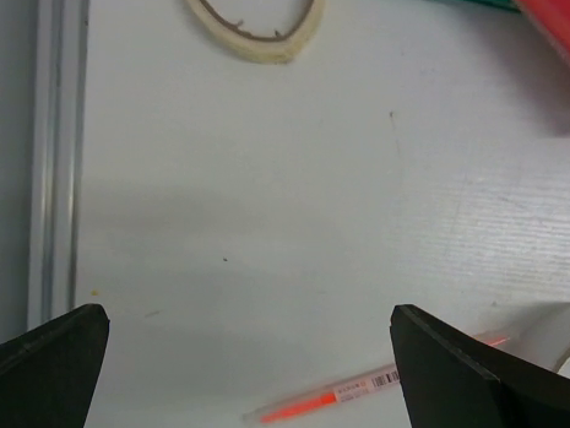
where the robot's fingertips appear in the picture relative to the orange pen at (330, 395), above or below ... above
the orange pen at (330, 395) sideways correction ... 1.6 inches to the right
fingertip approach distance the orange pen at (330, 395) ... 1.1 inches
